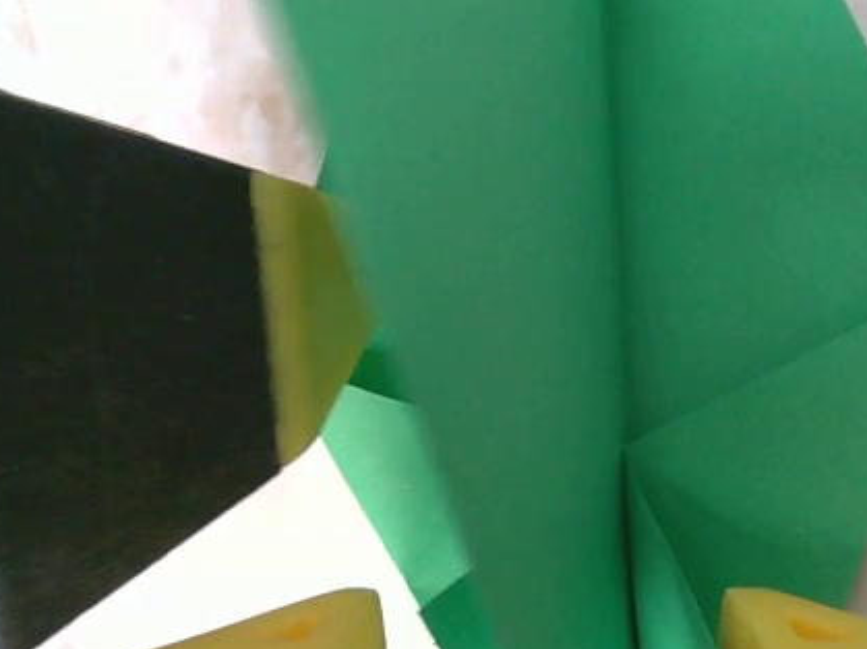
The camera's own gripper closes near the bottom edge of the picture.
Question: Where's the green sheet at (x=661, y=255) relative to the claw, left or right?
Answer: Right.

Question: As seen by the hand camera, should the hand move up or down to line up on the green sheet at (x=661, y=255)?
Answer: Up.

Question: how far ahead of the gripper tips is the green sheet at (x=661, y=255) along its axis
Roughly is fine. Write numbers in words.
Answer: Forty-three millimetres.

